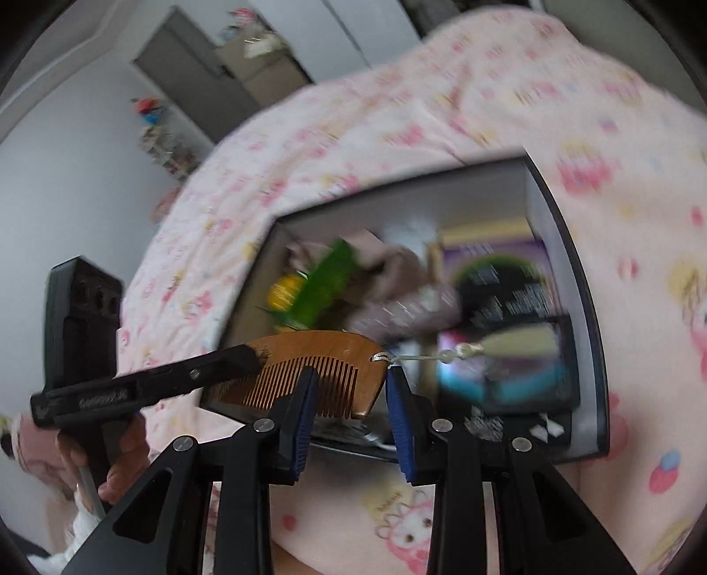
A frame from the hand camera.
[request] If I'm looking through this camera, how far away is point (312, 498)?
[reply] 20.0 centimetres
[request] Find a pale tassel. Give the pixel, then the depth in centimetres.
[reply] (508, 350), 16.2 centimetres
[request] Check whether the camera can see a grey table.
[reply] no
